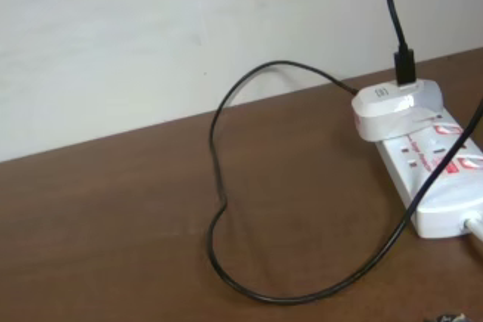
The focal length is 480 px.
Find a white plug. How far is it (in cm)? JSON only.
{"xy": [398, 110], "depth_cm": 38.5}
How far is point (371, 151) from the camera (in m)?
0.434
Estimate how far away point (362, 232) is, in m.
0.348
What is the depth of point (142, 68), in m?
0.600
